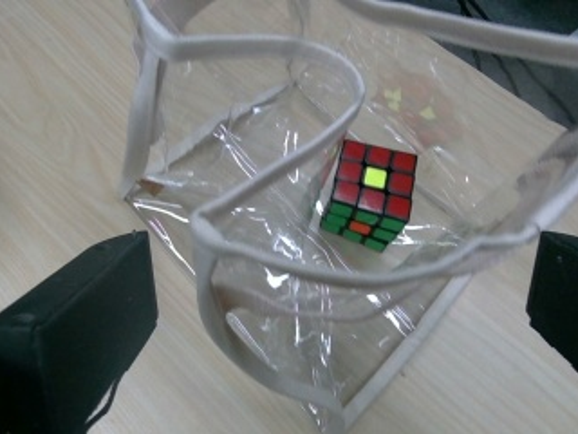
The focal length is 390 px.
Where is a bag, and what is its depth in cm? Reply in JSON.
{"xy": [279, 78], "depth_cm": 39.6}
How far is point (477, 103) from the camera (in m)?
0.401
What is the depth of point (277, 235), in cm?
31.6
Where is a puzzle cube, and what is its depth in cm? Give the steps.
Pixel: (367, 214)
Edge pixels: (359, 242), (385, 148)
Size in pixels = √((385 - 359)² + (242 - 148)²) = 98 px
Real size ≈ 7.5 cm
Depth = focal length · real size / size in pixels = 390 · 7.5 / 98 = 29.8 cm
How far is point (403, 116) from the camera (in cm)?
38.5
